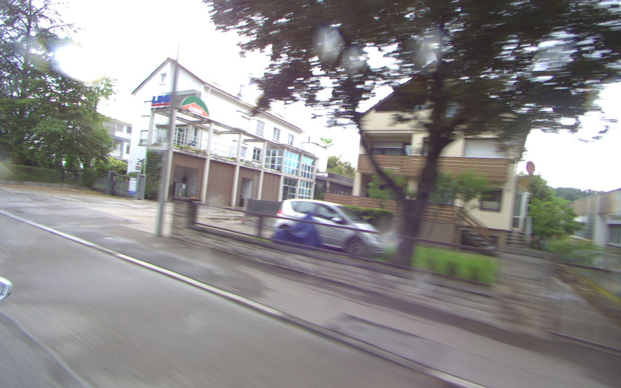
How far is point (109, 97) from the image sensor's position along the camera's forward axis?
2603cm

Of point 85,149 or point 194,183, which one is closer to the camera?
point 85,149

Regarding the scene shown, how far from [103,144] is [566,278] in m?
31.9

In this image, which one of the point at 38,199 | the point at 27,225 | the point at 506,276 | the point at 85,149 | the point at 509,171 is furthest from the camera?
the point at 85,149

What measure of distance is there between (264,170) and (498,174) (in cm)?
2028

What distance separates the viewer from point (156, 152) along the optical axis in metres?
22.7

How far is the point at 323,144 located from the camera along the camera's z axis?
43366mm

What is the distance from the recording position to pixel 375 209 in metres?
19.5

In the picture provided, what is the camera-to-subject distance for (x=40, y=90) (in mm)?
20871

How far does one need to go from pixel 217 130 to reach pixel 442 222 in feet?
67.9

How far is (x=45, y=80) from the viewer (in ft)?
69.7

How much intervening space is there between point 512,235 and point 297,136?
2701cm

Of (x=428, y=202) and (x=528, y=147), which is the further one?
(x=528, y=147)

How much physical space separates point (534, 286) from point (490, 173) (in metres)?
14.2

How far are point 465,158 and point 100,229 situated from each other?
1697 centimetres

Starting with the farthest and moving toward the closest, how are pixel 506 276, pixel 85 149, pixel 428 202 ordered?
pixel 85 149 → pixel 428 202 → pixel 506 276

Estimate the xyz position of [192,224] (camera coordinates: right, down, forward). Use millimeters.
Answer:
(-3233, 576, 8671)

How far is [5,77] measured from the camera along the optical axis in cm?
2295

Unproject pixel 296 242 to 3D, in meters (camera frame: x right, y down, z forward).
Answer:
(-0.37, 0.91, 7.55)

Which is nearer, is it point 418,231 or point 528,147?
point 418,231

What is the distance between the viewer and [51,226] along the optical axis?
28.4ft

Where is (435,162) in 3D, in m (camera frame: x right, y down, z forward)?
(2.88, -0.89, 7.41)

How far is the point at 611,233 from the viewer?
19198 mm
